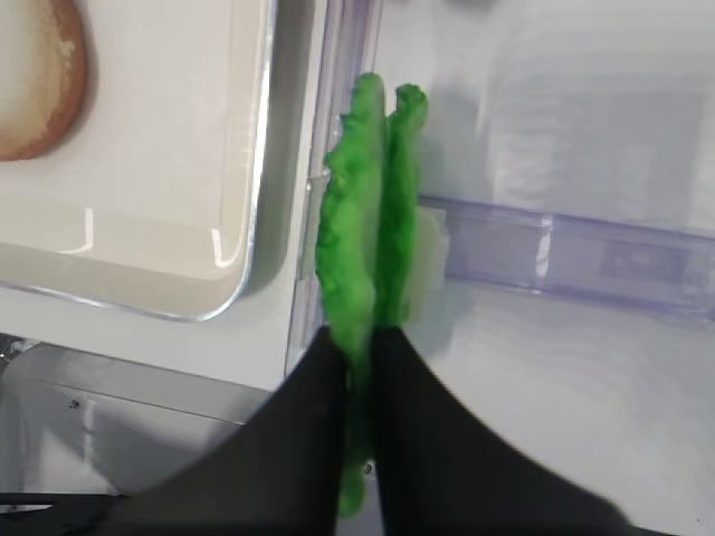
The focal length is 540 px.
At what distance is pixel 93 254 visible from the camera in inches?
9.96

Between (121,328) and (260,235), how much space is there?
0.284 feet

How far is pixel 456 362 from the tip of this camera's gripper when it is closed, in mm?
128

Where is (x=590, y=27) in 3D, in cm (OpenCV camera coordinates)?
(8.5, -8.2, 20.3)

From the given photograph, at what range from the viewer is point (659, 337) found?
225 mm

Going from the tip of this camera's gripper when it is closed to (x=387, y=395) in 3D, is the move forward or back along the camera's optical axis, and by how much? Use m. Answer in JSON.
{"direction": "back", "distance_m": 0.031}

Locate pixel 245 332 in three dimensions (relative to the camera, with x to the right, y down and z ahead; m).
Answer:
(-0.053, 0.038, 0.253)

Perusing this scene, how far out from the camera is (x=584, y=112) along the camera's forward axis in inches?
8.25

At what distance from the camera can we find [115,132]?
0.237 m

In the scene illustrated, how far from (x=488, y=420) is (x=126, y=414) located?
1.337 feet

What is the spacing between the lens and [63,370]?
0.545 m

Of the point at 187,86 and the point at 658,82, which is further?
the point at 187,86

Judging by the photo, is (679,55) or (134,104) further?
(134,104)

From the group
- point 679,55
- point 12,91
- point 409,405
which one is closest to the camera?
point 409,405

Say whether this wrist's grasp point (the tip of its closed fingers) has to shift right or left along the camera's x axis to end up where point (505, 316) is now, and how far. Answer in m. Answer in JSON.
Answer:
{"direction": "right", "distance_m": 0.062}

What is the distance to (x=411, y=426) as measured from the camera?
7.9cm

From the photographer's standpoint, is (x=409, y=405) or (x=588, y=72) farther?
(x=588, y=72)

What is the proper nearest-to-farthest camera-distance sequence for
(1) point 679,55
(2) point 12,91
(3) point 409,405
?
(3) point 409,405
(1) point 679,55
(2) point 12,91

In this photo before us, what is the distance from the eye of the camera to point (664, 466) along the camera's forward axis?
23.7cm

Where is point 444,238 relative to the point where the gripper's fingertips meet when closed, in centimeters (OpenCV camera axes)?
(2.9, -2.9, 6.5)

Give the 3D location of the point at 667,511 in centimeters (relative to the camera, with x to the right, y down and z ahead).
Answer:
(13.5, 11.5, 24.1)

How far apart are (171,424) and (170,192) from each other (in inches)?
14.18

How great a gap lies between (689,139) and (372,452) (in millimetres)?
172

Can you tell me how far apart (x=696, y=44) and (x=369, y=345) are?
174 mm

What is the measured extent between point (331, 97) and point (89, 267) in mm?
133

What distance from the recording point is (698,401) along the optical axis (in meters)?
0.228

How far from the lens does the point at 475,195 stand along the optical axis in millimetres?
222
